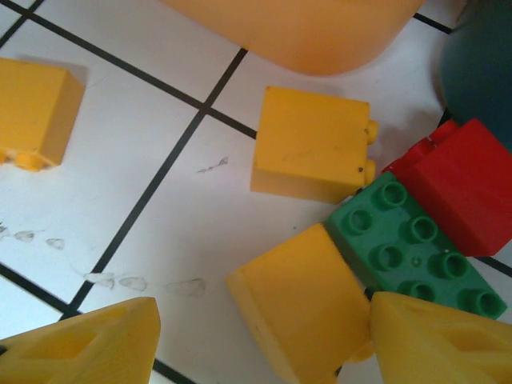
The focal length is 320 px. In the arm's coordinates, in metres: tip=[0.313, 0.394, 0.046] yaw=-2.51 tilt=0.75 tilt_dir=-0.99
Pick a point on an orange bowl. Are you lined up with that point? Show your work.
Orange bowl: at (303, 33)
Spot straight below the gripper: (262, 312)
Offset right in the picture: about 0.017 m
Offset up in the picture: about 0.096 m
Picture right, in the arm's axes = (cos(yaw), sin(yaw)) = (cos(-2.51), sin(-2.51)) = (-0.807, -0.590)
Picture up, in the arm's axes = (-sin(yaw), cos(yaw)) = (0.590, -0.807)
Move = offset right * picture right + offset up * picture up = 0.017 * (-0.807, -0.590) + 0.096 * (0.590, -0.807) = (0.043, -0.088) m
Goal = tip + move = (0.313, 0.394) + (0.043, -0.088) = (0.356, 0.306) m
Distance to move = sqrt(0.043^2 + (-0.088)^2) = 0.098 m
Lined up (within 0.02 m)? 0.098 >= 0.02, so no
